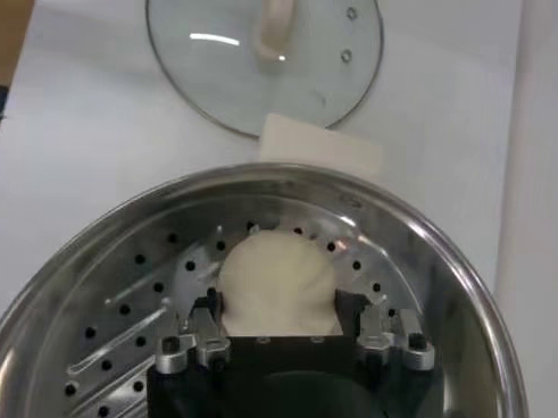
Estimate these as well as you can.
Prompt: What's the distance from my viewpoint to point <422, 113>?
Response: About 18.9 inches.

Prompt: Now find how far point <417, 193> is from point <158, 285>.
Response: Straight line: 13.3 inches.

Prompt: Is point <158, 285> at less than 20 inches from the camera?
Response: yes

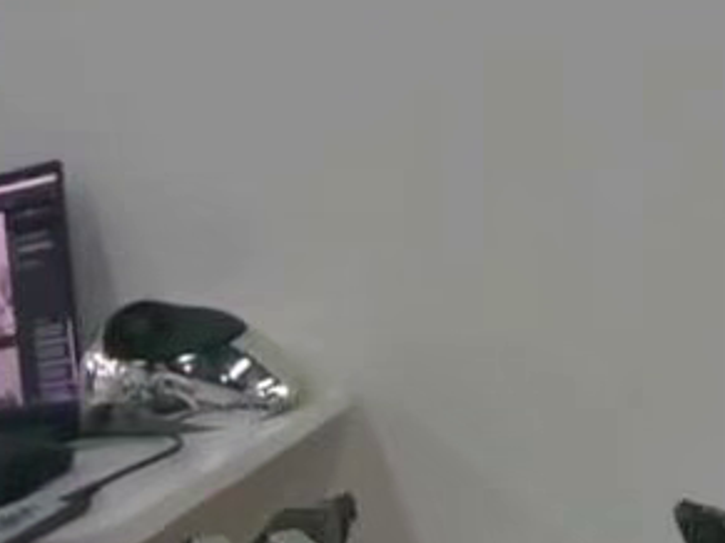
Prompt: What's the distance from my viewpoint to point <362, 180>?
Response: About 30.1 inches.

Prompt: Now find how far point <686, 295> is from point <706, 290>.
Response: Straight line: 0.7 inches.

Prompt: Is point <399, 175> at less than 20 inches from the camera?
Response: no

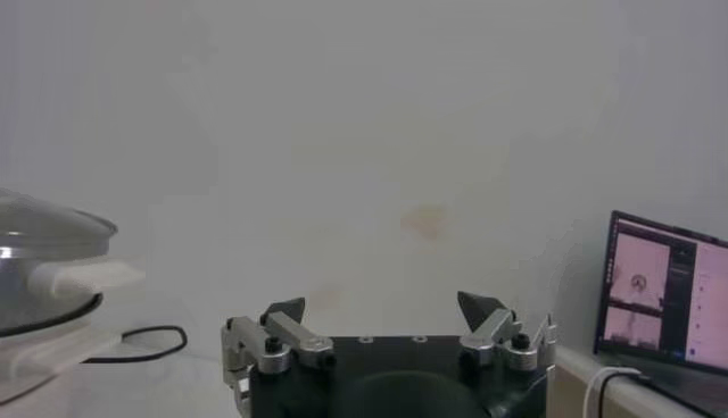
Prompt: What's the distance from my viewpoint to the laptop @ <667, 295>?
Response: About 26.5 inches.

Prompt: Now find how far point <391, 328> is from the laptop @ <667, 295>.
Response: Straight line: 19.7 inches.

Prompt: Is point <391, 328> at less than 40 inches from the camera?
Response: yes

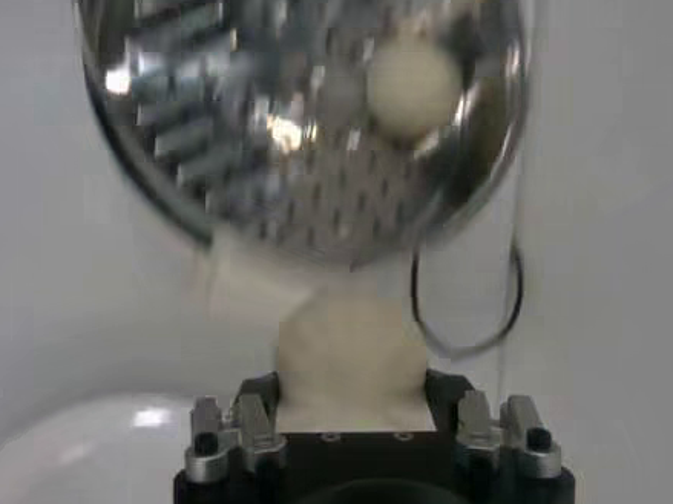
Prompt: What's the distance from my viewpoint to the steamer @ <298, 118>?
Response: About 14.6 inches.

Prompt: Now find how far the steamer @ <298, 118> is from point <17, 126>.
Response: Straight line: 10.5 inches.

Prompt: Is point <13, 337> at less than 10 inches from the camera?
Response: no

